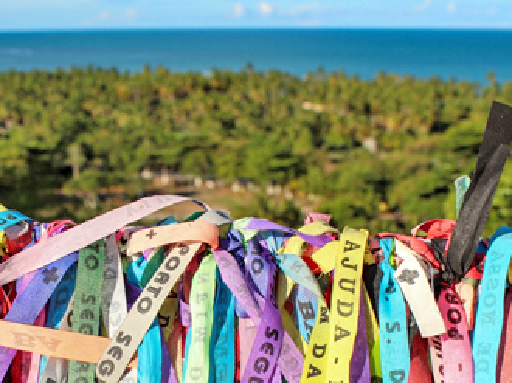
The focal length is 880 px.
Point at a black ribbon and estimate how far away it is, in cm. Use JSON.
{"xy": [481, 189], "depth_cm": 28.9}
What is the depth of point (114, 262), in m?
0.317
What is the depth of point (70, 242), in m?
0.312
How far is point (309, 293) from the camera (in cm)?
30.9
